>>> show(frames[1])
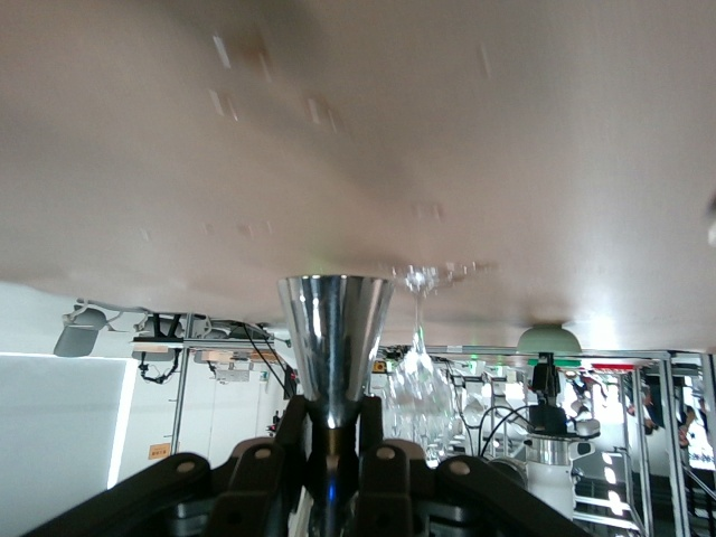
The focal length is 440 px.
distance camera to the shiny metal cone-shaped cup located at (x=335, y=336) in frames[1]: 140 mm
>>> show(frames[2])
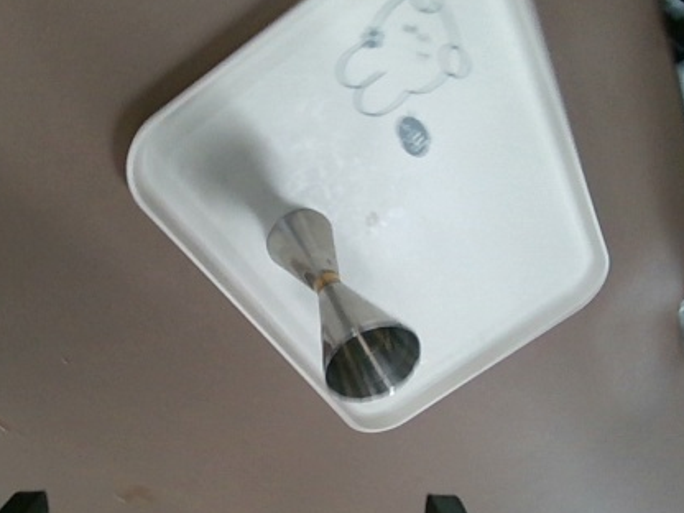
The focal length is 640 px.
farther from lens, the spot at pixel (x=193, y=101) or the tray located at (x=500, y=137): the tray located at (x=500, y=137)
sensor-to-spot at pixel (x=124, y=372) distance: 393 mm
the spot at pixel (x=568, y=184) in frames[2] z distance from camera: 436 mm
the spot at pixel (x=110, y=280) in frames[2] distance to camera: 355 mm
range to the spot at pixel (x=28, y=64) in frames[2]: 281 mm
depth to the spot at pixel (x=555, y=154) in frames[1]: 210 mm
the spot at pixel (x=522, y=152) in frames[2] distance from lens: 408 mm
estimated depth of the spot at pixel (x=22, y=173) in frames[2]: 305 mm
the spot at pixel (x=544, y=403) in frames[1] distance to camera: 878 mm
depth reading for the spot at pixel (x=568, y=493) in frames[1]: 858 mm
